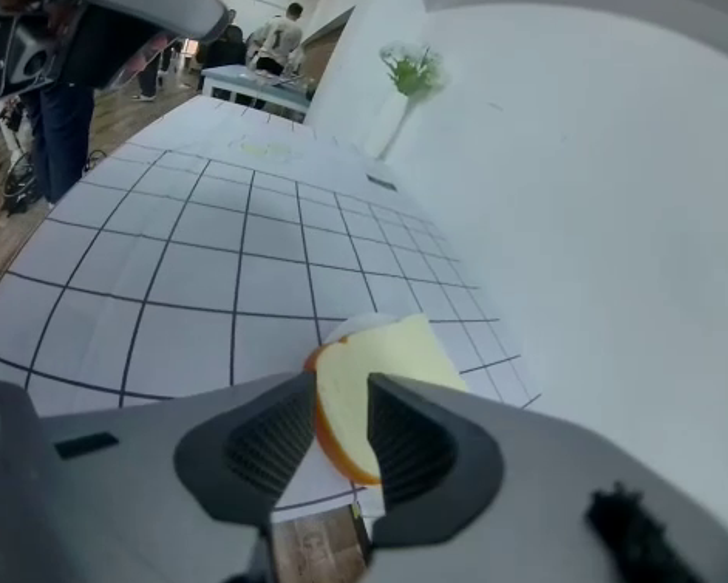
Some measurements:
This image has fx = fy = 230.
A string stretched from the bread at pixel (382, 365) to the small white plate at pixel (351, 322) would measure fifty-six millimetres.
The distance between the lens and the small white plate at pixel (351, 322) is two hundred twenty-one millimetres.
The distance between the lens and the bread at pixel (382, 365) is one hundred seventy-nine millimetres.
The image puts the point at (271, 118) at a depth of four hundred ninety-two millimetres.
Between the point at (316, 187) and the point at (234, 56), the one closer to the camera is the point at (316, 187).
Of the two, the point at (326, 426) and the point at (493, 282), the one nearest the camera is the point at (326, 426).
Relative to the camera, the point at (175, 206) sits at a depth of one hundred ninety millimetres.
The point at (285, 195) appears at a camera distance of two hundred ninety-eight millimetres.
